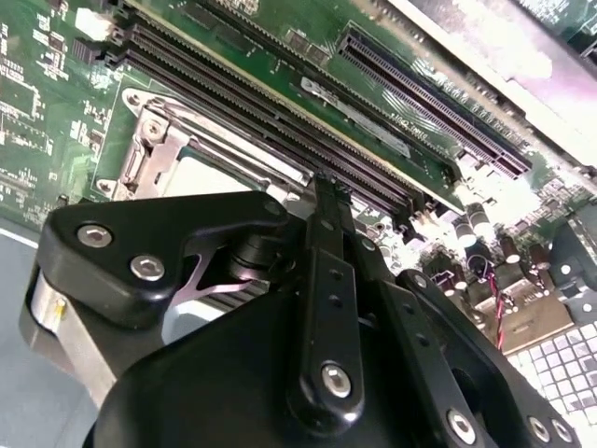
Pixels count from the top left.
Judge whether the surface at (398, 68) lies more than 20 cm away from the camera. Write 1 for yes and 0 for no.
0
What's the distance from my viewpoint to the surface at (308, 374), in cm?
6.1 cm
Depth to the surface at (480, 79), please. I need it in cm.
6.8 cm
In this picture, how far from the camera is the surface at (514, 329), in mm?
187 mm
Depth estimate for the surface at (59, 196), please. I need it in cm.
19.6 cm
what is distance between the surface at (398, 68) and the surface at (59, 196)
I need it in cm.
18.0 cm
